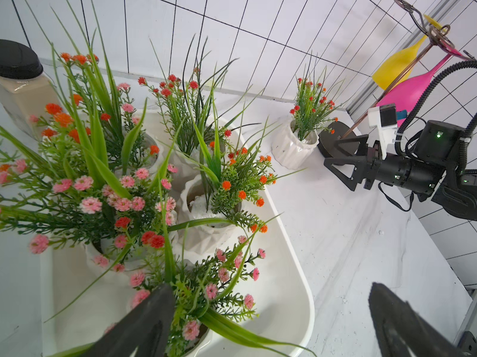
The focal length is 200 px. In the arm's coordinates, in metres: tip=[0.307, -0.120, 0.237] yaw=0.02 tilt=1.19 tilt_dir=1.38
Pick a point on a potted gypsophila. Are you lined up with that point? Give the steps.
Potted gypsophila: pixel (296, 142)
Spot straight below the gripper: (217, 313)
Offset right in the picture ≈ 0.141 m
Offset up in the picture ≈ 0.301 m
Picture right, in the arm's axes = (cos(yaw), sin(yaw)) = (cos(0.02), sin(0.02)) = (1.000, 0.020)
Picture up, in the arm's axes = (-sin(yaw), cos(yaw)) = (-0.020, 1.000)
Move = offset right * picture right + offset up * picture up = 0.141 * (1.000, 0.020) + 0.301 * (-0.020, 1.000) = (0.135, 0.304) m
New position = tip + move = (0.307, -0.120) + (0.135, 0.304) = (0.442, 0.184) m
Length of the move = sqrt(0.135^2 + 0.304^2) = 0.333 m
Lined up (within 0.02 m)? 0.333 >= 0.02, so no
